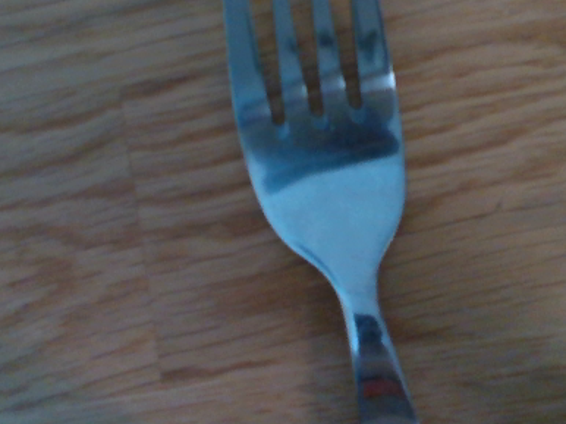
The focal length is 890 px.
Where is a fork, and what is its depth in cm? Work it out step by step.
Pixel: (326, 172)
Opposite edges: (251, 178), (402, 153)
Size in pixels = sqrt((402 - 251)**2 + (178 - 153)**2) = 153 px
Physical size ~ 2.6 cm
Depth = focal length * physical size / size in pixels = 890 * 2.6 / 153 = 15.1 cm
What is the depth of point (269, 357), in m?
0.15
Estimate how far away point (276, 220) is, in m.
0.15
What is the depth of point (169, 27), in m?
0.16
